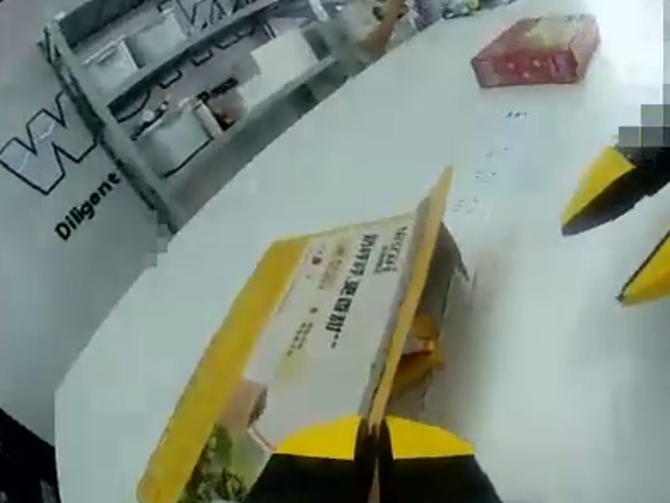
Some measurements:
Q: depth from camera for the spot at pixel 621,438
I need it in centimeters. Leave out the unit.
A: 11.4
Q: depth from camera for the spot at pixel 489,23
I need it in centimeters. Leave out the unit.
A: 79.0
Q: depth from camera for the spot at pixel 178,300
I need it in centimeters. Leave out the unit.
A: 47.2
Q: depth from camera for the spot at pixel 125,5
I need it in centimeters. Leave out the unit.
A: 162.2
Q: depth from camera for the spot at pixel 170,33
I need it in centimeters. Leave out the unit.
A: 158.9
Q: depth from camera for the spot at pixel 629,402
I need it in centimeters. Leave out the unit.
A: 12.3
